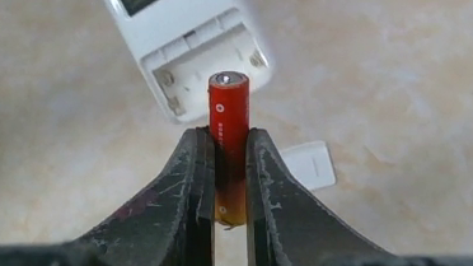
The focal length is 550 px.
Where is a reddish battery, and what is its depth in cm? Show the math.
Location: (228, 83)
Edges: (228, 71), (228, 225)
Size in the image = 225 - 71 = 154 px
Actual size ≈ 4.0 cm
Distance from the camera = focal length · actual size / size in the image = 550 · 4.0 / 154 = 14.3 cm
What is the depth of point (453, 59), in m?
0.437
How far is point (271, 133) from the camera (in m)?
0.443
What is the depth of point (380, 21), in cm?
47.8
